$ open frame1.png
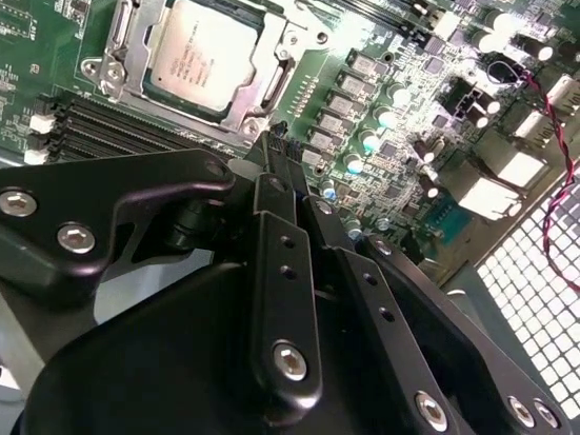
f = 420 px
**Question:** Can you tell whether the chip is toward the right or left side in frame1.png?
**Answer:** Left.

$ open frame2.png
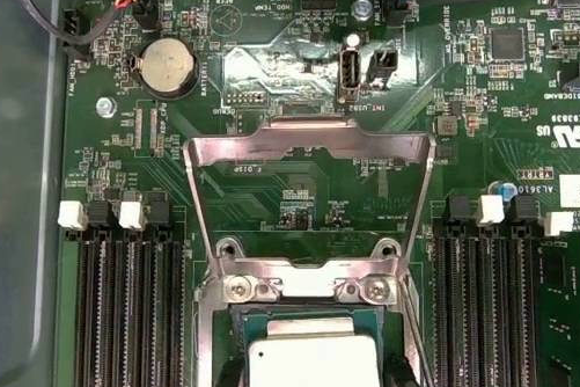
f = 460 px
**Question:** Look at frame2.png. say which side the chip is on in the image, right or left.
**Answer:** Right.

